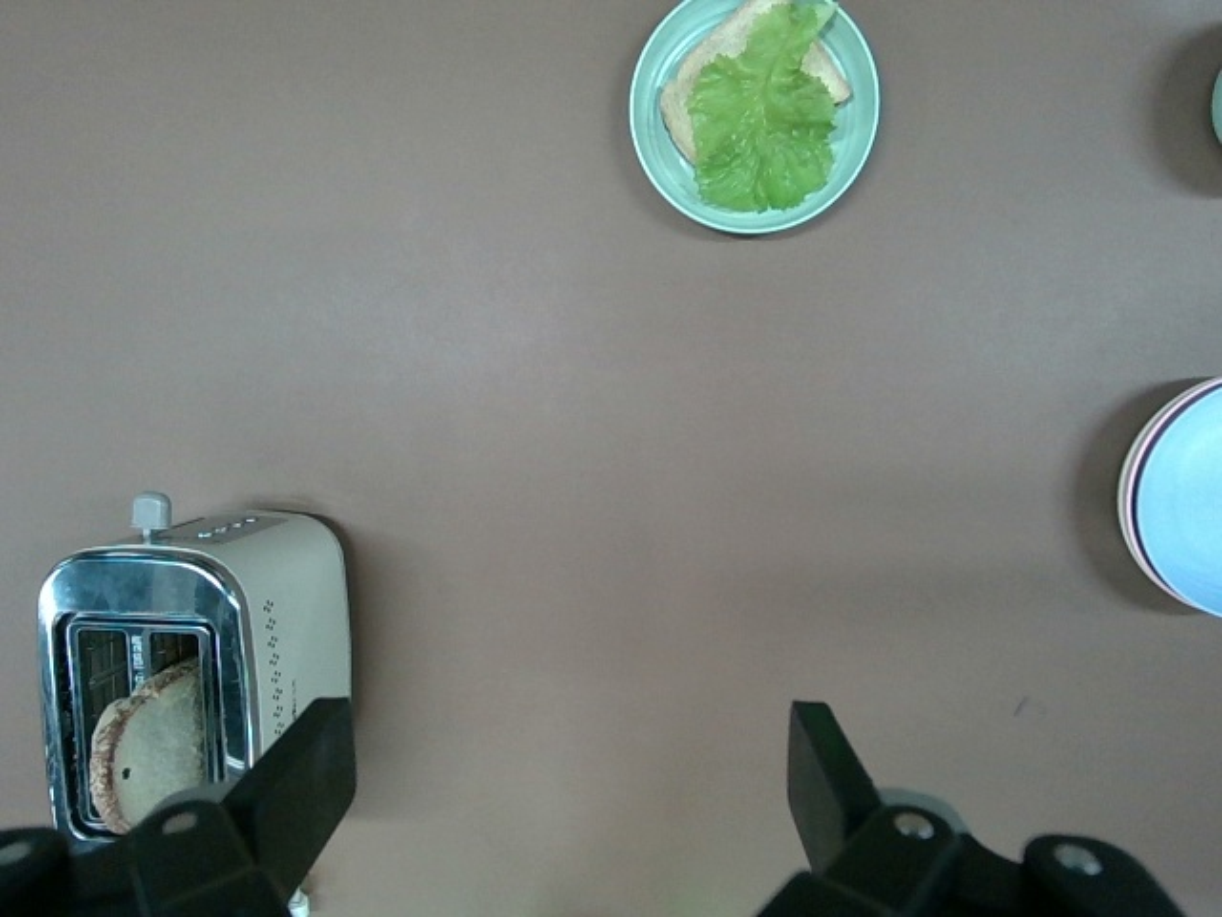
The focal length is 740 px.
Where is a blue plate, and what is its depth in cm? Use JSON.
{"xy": [1188, 501], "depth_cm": 59.0}
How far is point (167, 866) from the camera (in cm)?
9.4
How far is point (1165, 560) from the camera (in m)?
0.588
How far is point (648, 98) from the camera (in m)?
0.594
